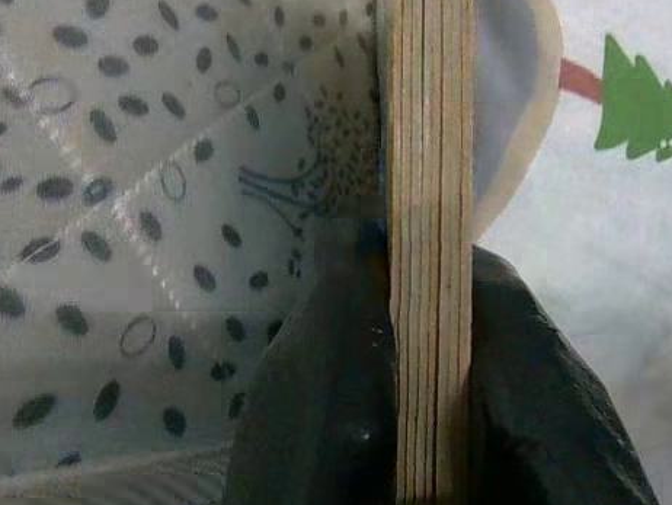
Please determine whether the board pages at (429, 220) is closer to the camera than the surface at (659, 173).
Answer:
Yes
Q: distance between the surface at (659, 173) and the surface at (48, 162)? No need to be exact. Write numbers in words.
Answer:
One hundred seventy-nine millimetres
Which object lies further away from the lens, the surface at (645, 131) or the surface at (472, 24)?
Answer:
The surface at (645, 131)
